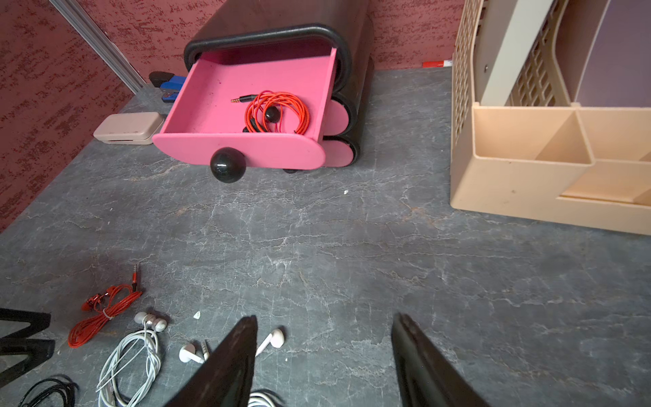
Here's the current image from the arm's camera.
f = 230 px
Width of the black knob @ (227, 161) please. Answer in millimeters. 30 millimeters.
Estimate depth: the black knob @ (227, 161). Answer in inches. 7.8 inches.
